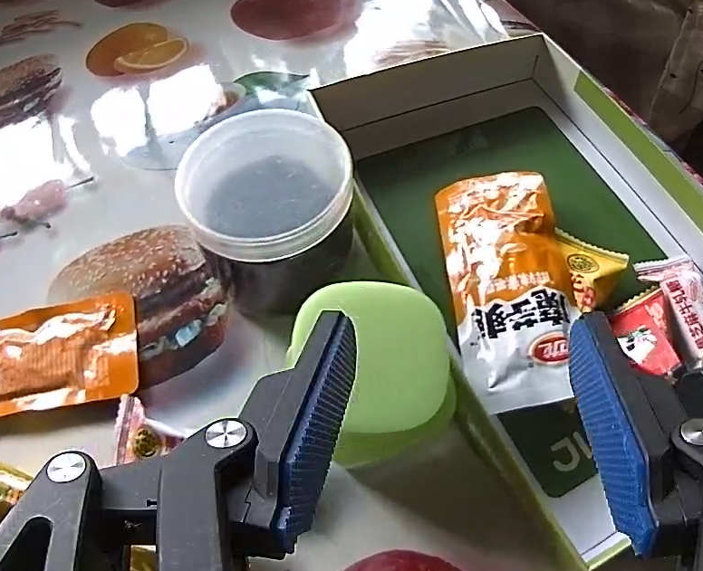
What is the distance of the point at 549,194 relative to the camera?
0.269m

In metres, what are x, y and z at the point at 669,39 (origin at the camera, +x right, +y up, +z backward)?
(0.355, 0.272, -0.509)

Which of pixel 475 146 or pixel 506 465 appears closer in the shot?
pixel 506 465

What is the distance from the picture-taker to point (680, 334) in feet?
0.693

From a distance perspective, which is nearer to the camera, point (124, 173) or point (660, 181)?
point (660, 181)

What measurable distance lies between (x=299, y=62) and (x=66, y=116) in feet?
0.519

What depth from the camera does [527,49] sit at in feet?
0.958

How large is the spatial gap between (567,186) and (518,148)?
0.035m

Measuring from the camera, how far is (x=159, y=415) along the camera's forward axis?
22.1 cm

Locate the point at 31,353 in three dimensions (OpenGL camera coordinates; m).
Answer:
(-0.149, -0.037, -0.227)

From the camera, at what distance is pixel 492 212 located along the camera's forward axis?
0.246 metres

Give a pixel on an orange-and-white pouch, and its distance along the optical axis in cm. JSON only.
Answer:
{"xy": [507, 275], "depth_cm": 22.1}

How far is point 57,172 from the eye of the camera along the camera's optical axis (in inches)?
11.43

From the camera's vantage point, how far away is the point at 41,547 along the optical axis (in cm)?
6.8

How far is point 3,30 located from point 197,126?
0.257 m

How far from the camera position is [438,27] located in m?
0.348

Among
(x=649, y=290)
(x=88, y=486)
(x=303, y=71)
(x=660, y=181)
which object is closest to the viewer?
(x=88, y=486)

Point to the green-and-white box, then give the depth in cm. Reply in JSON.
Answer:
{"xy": [660, 193], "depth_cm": 24.9}

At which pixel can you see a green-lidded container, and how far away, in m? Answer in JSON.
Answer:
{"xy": [380, 366], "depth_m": 0.165}

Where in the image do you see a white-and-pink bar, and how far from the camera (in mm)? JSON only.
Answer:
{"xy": [698, 320], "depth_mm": 207}

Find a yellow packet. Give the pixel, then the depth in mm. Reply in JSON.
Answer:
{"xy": [589, 275], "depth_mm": 224}

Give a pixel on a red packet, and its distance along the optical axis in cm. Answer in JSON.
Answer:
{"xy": [639, 338], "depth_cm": 21.0}

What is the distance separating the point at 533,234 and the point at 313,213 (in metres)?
0.100
